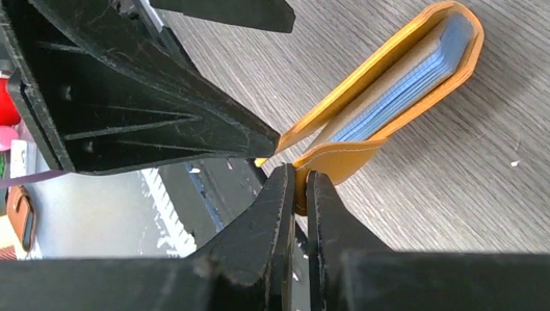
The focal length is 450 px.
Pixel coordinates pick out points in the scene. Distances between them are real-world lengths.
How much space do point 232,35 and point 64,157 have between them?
216 mm

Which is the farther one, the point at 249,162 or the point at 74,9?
the point at 249,162

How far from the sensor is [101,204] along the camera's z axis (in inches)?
21.49

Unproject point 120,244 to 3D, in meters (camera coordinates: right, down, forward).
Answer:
(-0.167, 0.096, 0.509)

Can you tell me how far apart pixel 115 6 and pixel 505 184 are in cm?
43.7

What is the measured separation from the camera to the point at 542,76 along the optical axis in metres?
0.186

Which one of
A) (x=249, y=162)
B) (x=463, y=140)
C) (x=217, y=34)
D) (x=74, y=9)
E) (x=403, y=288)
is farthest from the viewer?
(x=217, y=34)

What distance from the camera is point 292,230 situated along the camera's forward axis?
10.5 cm

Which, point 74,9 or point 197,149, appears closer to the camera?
point 74,9

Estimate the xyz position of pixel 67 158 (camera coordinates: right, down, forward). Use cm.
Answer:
(-7.5, 0.1, 16.9)

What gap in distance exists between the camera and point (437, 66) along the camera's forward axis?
0.531 ft

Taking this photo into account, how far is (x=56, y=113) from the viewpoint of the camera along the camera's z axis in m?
0.153

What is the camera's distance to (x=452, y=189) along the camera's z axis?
0.219m

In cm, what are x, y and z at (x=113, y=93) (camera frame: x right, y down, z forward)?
(-5.7, -2.2, 16.2)

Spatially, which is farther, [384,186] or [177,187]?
[177,187]

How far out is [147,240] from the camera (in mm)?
460

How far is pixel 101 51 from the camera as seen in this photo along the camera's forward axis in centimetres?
13.2

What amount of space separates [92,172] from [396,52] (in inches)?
5.06

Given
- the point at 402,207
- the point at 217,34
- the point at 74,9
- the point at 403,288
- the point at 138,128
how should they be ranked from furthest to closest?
the point at 217,34
the point at 402,207
the point at 138,128
the point at 74,9
the point at 403,288

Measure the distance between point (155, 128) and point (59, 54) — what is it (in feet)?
0.147

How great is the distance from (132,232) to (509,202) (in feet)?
1.271

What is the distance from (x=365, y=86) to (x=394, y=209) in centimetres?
8.9

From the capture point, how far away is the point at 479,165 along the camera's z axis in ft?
0.682
